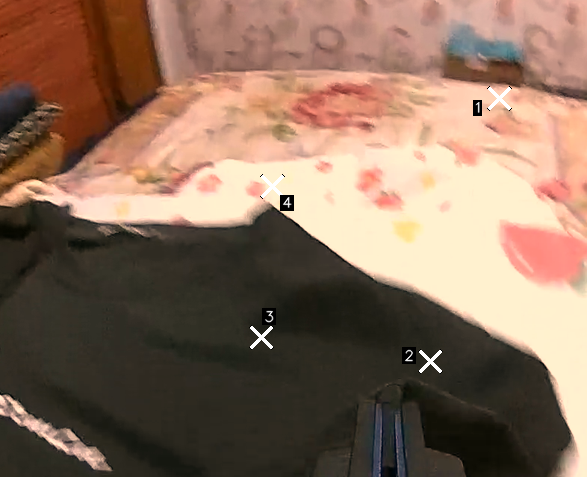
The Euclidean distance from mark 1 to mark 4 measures 750mm.
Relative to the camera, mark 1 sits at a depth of 1109mm.
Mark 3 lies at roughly 218mm from the camera.
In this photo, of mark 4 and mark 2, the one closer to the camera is mark 2.
